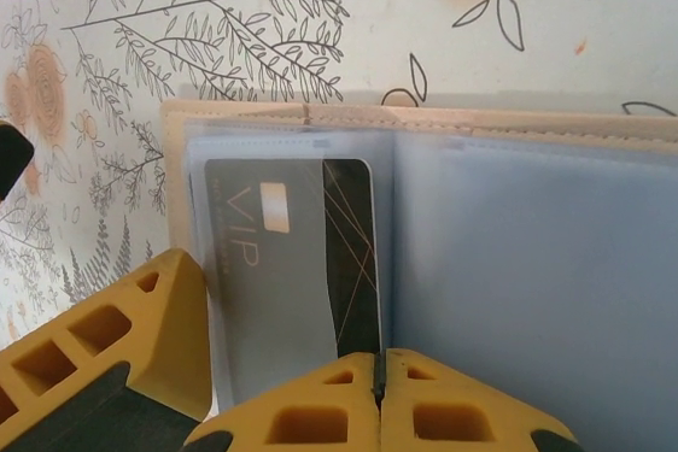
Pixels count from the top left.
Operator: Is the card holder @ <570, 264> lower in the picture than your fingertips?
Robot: No.
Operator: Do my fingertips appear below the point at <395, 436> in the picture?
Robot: No.
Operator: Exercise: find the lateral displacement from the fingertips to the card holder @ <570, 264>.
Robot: It's 3.2 cm to the right.
